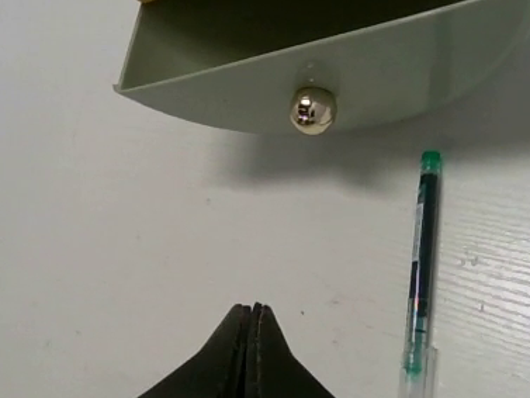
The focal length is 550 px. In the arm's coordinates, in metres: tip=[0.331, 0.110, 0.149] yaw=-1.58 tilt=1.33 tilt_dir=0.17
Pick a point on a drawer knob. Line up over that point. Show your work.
Drawer knob: pixel (314, 110)
Where the gripper would land: (435, 383)
Offset right in the image ≈ -0.021 m
Offset up in the image ≈ 0.119 m
Image right, in the arm's axes = (cos(yaw), sin(yaw)) = (cos(-1.58), sin(-1.58)) = (-0.009, -1.000)
Image up, in the arm's axes = (-sin(yaw), cos(yaw)) = (1.000, -0.009)
Move = offset right × image right + offset up × image up = -0.021 × (-0.009, -1.000) + 0.119 × (1.000, -0.009) = (0.119, 0.020) m
Target = tip + move = (0.331, 0.110) + (0.119, 0.020) = (0.450, 0.130) m
Distance to move = √(0.119² + 0.020²) = 0.121 m
Lined up to begin with (within 0.02 m)? 0.121 ≥ 0.02, so no
